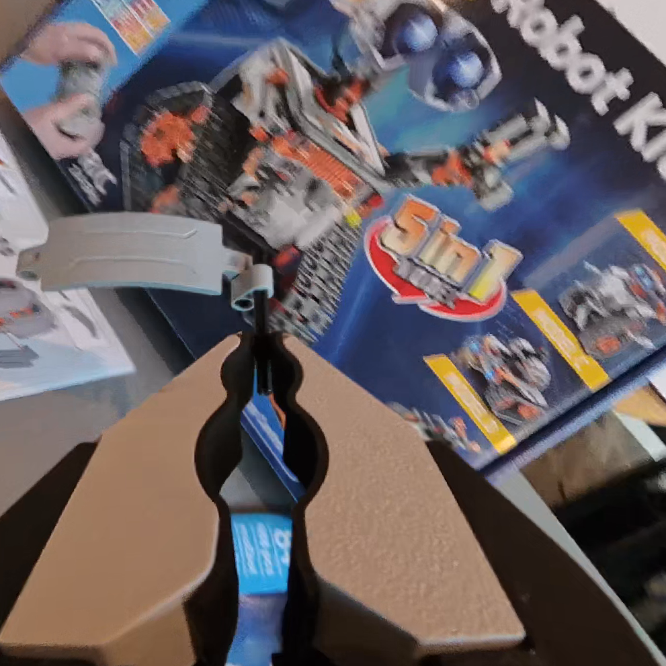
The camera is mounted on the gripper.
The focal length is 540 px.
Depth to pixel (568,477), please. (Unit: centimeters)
about 268.0 cm
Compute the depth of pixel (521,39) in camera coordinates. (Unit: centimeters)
about 24.5 cm
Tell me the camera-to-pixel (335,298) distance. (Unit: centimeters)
about 24.2 cm
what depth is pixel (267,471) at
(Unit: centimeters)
about 26.8 cm
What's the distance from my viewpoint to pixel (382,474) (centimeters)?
about 8.8 cm
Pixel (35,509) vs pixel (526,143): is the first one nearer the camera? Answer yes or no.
yes
